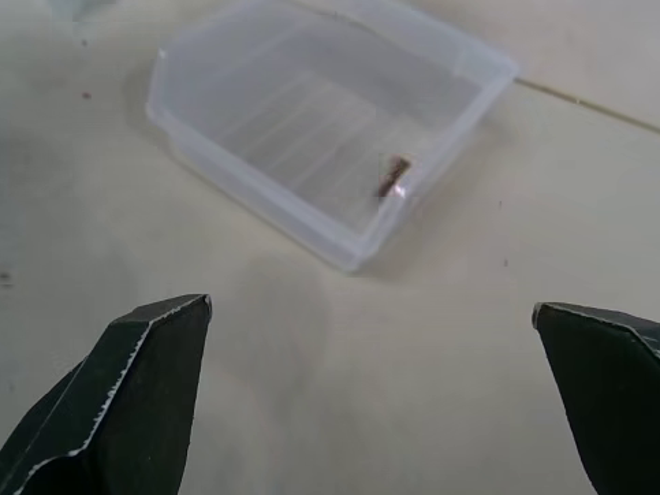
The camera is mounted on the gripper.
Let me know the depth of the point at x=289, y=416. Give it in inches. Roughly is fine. 6 in
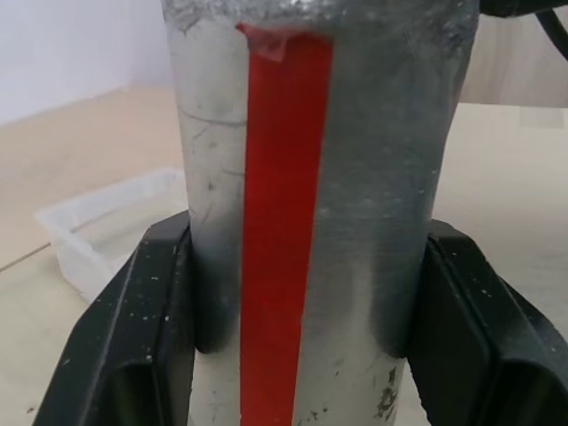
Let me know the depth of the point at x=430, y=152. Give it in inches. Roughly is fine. 3 in
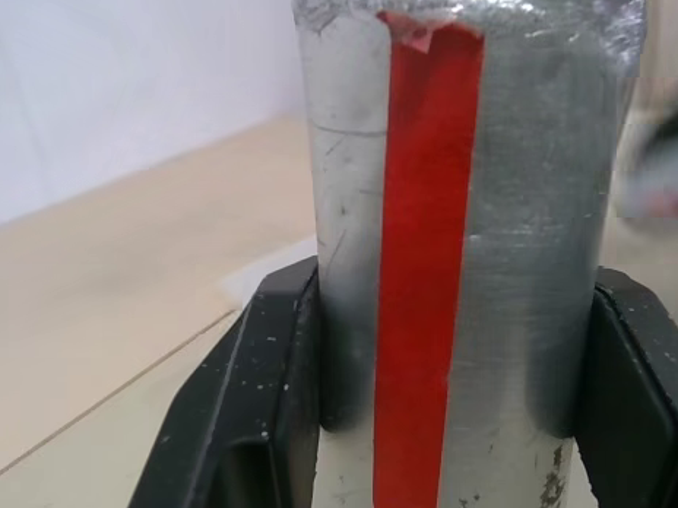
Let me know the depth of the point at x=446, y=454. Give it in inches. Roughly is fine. 3 in
